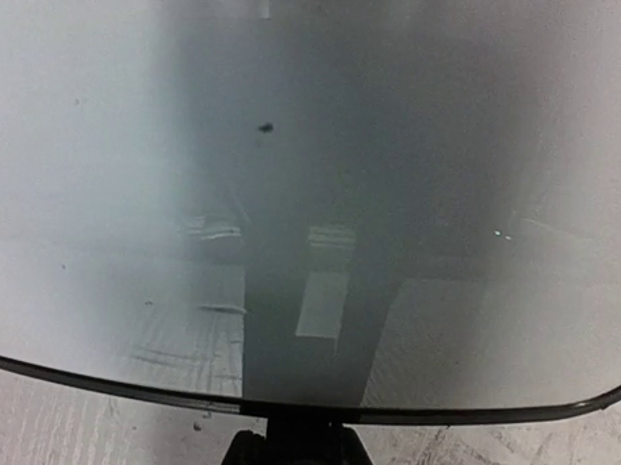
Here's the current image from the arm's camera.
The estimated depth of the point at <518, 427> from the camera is 127 mm.
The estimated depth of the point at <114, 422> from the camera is 121 mm.
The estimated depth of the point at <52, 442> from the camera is 117 mm.
